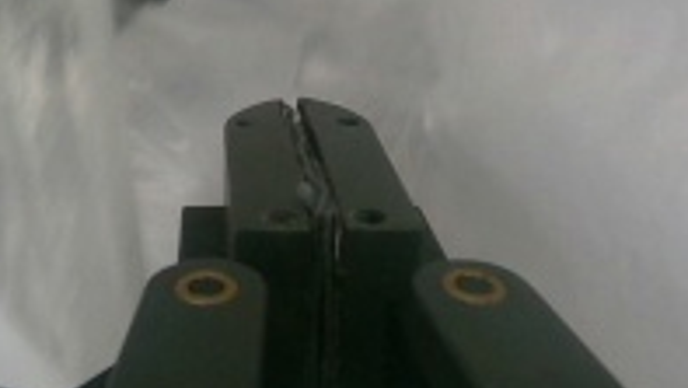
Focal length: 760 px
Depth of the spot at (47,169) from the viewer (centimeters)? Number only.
15.4
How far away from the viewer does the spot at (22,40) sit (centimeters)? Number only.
15.3
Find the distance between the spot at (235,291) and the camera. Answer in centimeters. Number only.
7.1
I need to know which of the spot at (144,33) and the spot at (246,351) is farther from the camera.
spot at (144,33)
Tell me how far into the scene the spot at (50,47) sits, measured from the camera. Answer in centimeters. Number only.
15.4
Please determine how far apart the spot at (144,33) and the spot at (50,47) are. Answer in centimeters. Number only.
2.1
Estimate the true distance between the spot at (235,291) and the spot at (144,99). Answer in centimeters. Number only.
10.0
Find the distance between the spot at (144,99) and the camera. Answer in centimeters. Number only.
16.1
